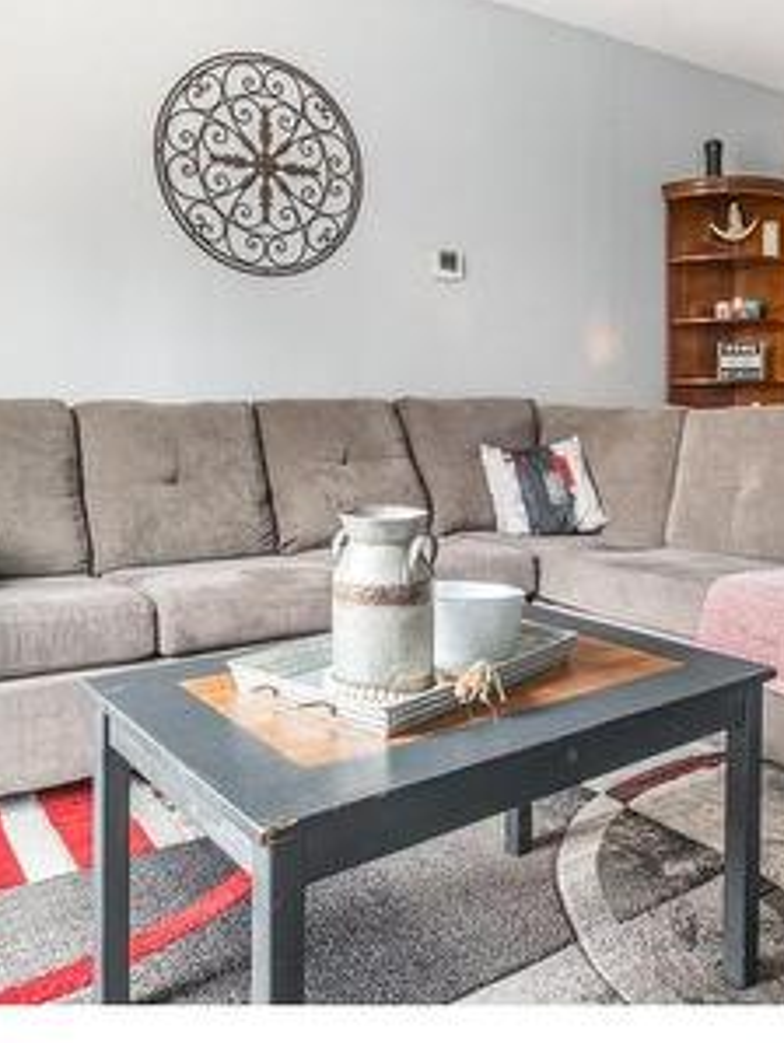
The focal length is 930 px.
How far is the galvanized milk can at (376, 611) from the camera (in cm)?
120.7
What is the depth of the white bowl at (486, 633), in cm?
132.3
